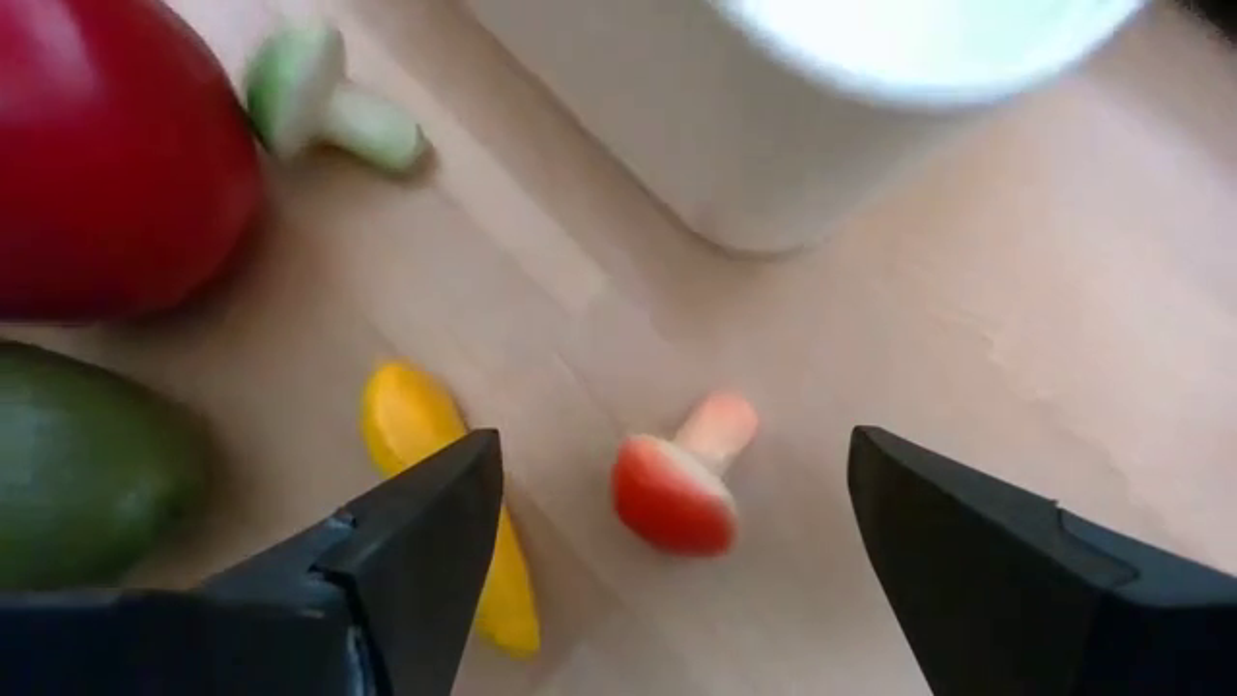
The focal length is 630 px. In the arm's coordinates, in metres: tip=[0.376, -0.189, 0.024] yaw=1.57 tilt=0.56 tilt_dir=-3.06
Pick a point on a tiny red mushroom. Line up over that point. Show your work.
Tiny red mushroom: pixel (671, 495)
Spot straight below the gripper: (676, 458)
Gap right in the image ≈ 0.000 m
Gap up in the image ≈ -0.007 m
Image right, in the arm's axes = (cos(yaw), sin(yaw)) = (cos(1.57), sin(1.57)) = (0.001, 1.000)
Image up, in the arm's axes = (-sin(yaw), cos(yaw)) = (-1.000, 0.001)
Move = gap right * image right + gap up * image up = 0.000 * (0.001, 1.000) + (-0.007) * (-1.000, 0.001) = (0.007, 0.000) m
New position = tip + move = (0.376, -0.189) + (0.007, 0.000) = (0.383, -0.189) m
Distance to move = sqrt(0.007^2 + 0.000^2) = 0.007 m
Lined up before moving (within 0.02 m)? 0.007 < 0.02, so yes
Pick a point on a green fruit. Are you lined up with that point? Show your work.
Green fruit: pixel (105, 447)
Spot straight below the gripper: (676, 458)
Gap right in the image ≈ -0.096 m
Gap up in the image ≈ 0.001 m
Image right, in the arm's axes = (cos(yaw), sin(yaw)) = (cos(1.57), sin(1.57)) = (0.001, 1.000)
Image up, in the arm's axes = (-sin(yaw), cos(yaw)) = (-1.000, 0.001)
Move = gap right * image right + gap up * image up = -0.096 * (0.001, 1.000) + 0.001 * (-1.000, 0.001) = (-0.001, -0.096) m
New position = tip + move = (0.376, -0.189) + (-0.001, -0.096) = (0.375, -0.285) m
Distance to move = sqrt((-0.001)^2 + (-0.096)^2) = 0.096 m
Lined up (within 0.02 m)? 0.096 >= 0.02, so no
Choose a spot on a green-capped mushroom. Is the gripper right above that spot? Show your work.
Green-capped mushroom: pixel (306, 107)
Spot straight below the gripper: (676, 458)
Gap right in the image ≈ -0.074 m
Gap up in the image ≈ 0.070 m
Image right, in the arm's axes = (cos(yaw), sin(yaw)) = (cos(1.57), sin(1.57)) = (0.001, 1.000)
Image up, in the arm's axes = (-sin(yaw), cos(yaw)) = (-1.000, 0.001)
Move = gap right * image right + gap up * image up = -0.074 * (0.001, 1.000) + 0.070 * (-1.000, 0.001) = (-0.070, -0.074) m
New position = tip + move = (0.376, -0.189) + (-0.070, -0.074) = (0.306, -0.263) m
Distance to move = sqrt((-0.070)^2 + (-0.074)^2) = 0.102 m
Lined up (within 0.02 m)? 0.102 >= 0.02, so no
